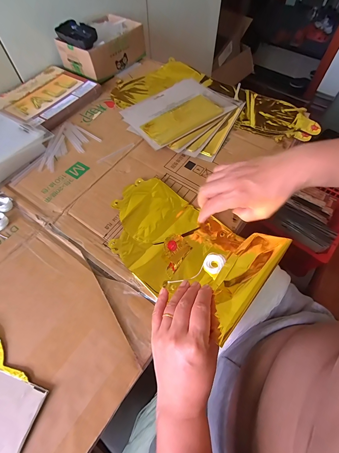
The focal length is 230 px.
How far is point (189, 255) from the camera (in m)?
0.30
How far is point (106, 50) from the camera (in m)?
0.53
